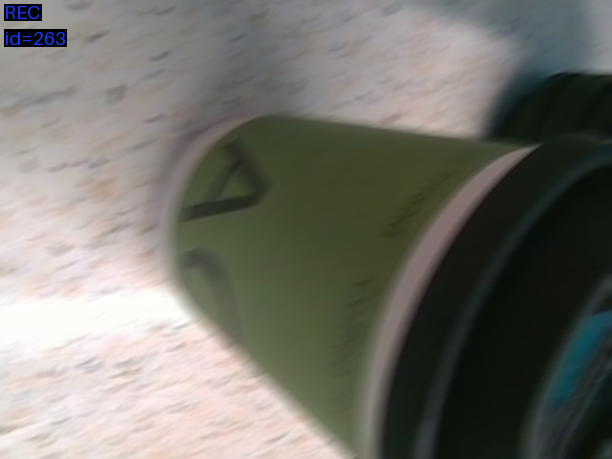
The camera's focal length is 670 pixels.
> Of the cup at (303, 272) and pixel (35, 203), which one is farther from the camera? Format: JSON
{"answer": "pixel (35, 203)"}
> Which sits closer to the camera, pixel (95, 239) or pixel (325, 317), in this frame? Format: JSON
{"answer": "pixel (325, 317)"}
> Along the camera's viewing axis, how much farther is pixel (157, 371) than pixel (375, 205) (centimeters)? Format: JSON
{"answer_cm": 8.1}
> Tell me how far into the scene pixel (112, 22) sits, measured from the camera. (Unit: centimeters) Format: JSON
{"answer_cm": 16.6}
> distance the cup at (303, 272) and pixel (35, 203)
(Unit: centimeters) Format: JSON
{"answer_cm": 7.7}
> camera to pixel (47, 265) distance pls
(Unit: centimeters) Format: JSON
{"answer_cm": 17.2}
